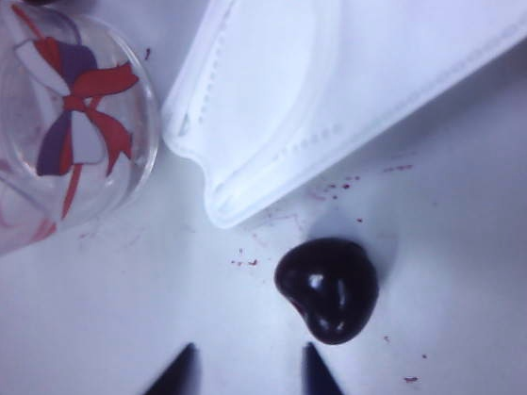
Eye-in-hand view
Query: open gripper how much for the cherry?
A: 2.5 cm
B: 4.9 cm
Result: A
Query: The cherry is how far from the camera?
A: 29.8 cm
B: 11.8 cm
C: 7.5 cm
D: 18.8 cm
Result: B
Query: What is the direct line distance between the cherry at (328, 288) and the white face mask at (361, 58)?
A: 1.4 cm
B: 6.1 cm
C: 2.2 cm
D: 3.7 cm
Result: B
